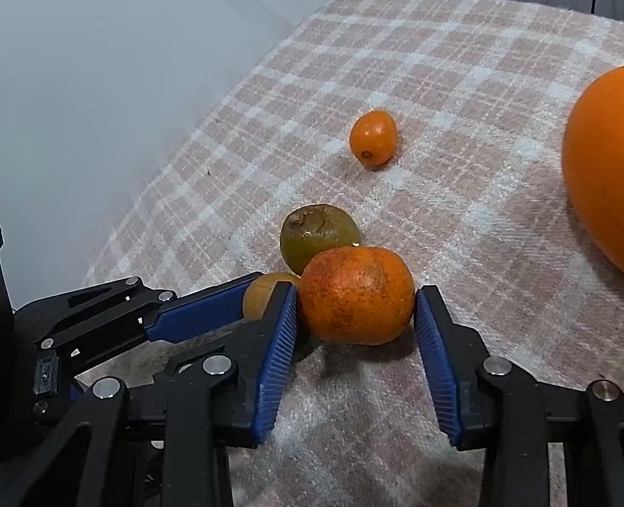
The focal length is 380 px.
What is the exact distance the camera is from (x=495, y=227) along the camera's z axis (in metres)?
0.132

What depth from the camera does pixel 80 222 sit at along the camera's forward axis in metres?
0.294

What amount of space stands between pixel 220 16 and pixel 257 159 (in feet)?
0.517

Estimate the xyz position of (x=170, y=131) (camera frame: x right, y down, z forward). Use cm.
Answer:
(-12.9, -10.4, 30.5)

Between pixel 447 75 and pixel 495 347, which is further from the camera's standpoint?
pixel 447 75

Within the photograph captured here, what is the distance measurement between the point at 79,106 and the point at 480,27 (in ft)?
1.003

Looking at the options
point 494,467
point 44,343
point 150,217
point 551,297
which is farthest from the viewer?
point 150,217

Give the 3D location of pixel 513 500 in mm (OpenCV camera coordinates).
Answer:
(29, 40, 43)

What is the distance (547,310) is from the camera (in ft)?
0.358

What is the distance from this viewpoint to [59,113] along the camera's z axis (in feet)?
0.789

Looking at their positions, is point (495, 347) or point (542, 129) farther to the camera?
point (542, 129)

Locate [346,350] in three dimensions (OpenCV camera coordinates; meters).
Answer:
(0.013, 0.039, 0.145)

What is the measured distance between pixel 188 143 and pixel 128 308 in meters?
0.192

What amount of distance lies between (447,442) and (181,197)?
9.12 inches

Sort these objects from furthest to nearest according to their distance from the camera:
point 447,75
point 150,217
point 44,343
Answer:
1. point 150,217
2. point 447,75
3. point 44,343

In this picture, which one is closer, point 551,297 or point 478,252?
point 551,297

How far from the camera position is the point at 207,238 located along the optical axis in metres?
0.222

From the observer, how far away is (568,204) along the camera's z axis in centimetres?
11.8

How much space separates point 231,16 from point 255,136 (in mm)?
135

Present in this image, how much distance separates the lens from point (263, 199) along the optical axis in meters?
0.211

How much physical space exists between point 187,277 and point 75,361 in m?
0.089

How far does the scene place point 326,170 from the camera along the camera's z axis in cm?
19.6

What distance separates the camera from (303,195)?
196 millimetres
